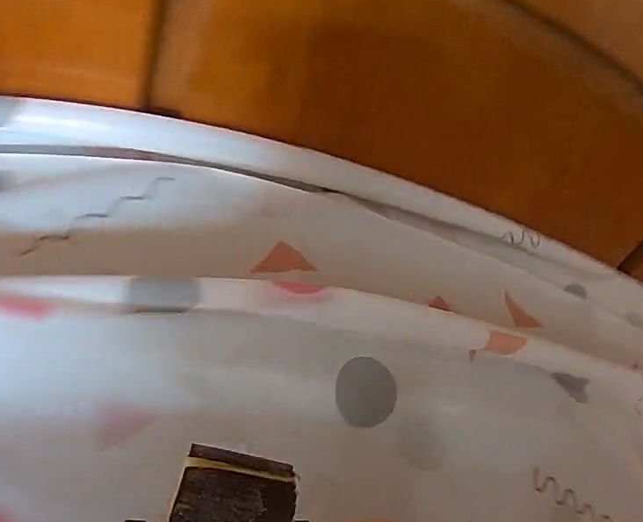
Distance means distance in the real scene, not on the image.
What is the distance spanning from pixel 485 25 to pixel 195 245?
7.96 inches

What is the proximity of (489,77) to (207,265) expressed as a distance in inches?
7.78

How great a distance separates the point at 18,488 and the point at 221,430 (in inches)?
3.11

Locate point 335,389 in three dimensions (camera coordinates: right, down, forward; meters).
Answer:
(0.007, 0.054, 0.224)

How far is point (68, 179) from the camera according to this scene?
0.818ft

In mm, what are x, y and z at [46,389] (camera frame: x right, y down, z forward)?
(-97, 43, 170)

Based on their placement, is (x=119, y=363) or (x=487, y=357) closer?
(x=119, y=363)

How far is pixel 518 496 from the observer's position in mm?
235

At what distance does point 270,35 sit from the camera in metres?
0.27

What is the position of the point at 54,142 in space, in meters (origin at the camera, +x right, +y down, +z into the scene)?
(-0.136, -0.069, 0.258)

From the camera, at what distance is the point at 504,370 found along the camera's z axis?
0.840ft

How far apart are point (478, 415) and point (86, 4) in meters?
0.28

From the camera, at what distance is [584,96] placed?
1.008 ft

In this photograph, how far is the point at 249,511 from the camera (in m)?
0.10

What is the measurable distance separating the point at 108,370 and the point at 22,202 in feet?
0.36

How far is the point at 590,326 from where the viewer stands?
35.2 centimetres

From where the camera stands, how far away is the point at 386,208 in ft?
1.05

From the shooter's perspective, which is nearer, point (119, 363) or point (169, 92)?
point (119, 363)

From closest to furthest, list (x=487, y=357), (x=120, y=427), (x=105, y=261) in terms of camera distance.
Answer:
(x=120, y=427)
(x=105, y=261)
(x=487, y=357)

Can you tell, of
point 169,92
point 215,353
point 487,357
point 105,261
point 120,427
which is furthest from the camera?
point 169,92

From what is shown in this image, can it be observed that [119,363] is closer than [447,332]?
Yes

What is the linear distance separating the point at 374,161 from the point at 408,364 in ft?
0.46

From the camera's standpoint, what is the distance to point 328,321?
0.22 metres
